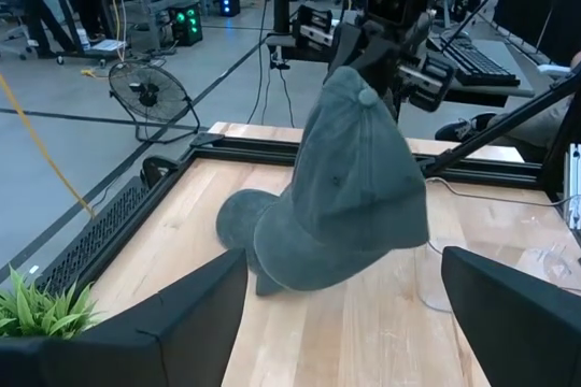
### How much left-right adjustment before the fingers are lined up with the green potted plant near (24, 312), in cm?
24.6 cm left

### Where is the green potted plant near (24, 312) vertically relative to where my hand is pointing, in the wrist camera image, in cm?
13.2 cm down

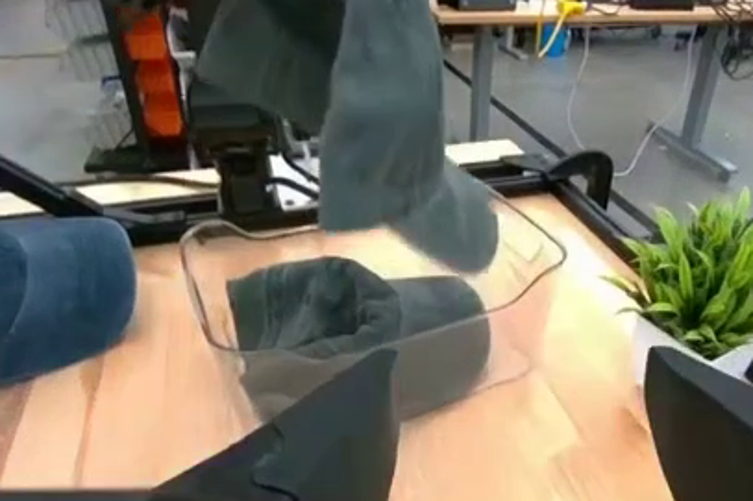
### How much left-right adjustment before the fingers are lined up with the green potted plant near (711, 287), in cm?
15.2 cm right

